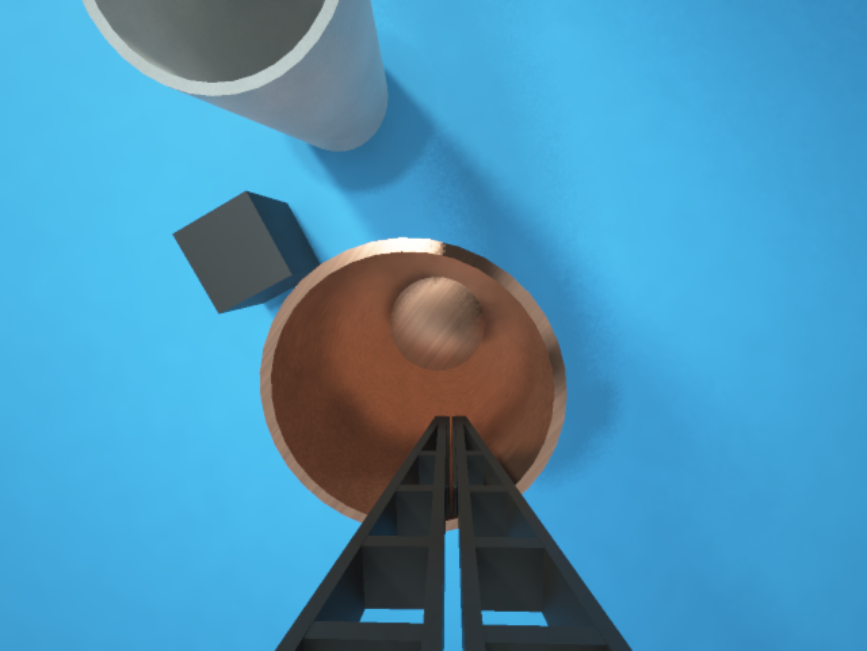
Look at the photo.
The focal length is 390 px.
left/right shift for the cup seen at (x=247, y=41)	8.0 centimeters left
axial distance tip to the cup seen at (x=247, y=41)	4.4 centimeters
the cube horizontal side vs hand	Left
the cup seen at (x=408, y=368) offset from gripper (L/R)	2.1 centimeters left
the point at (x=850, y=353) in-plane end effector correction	19.3 centimeters right and 1.0 centimeters up
